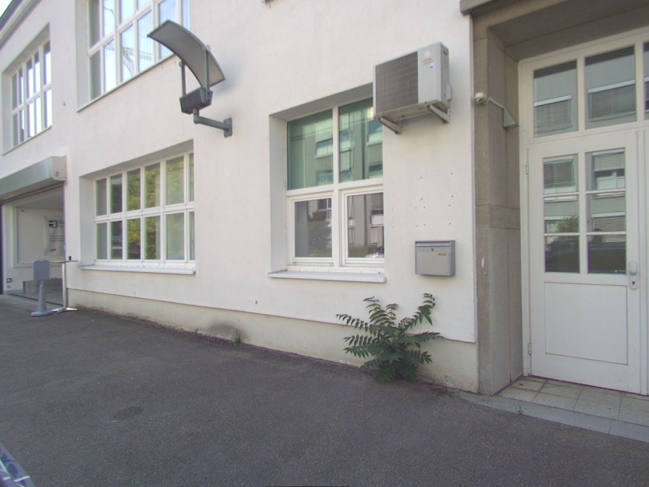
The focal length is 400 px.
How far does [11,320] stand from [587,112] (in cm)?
1023

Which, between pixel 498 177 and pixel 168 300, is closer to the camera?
pixel 498 177

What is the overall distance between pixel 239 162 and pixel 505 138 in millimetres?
3483

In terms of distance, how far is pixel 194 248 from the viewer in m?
6.45

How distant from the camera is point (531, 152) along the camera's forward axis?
4.22 m

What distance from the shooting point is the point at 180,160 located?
25.8ft

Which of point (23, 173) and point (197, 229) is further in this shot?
point (23, 173)

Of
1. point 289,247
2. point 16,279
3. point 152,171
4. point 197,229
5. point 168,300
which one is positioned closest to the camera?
point 289,247

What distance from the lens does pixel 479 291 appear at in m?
3.72

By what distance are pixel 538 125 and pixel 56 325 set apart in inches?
335

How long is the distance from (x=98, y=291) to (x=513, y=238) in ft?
27.5

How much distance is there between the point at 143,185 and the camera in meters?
9.96

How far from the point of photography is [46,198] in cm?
1186

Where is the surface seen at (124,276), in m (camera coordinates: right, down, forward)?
(-4.02, 0.64, 8.00)

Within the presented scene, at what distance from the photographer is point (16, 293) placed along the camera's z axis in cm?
1423

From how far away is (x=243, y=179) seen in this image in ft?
18.7

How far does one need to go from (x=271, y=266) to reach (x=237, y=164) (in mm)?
1565

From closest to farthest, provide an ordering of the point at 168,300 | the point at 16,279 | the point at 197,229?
1. the point at 168,300
2. the point at 197,229
3. the point at 16,279

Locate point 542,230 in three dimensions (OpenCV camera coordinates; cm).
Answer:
(219, -13, 416)

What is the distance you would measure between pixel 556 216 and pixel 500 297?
1.09 m

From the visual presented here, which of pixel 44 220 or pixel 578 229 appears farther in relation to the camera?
pixel 44 220

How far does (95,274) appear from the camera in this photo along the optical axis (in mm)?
8824

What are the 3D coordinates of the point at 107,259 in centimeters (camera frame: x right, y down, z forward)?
(-544, 38, 994)
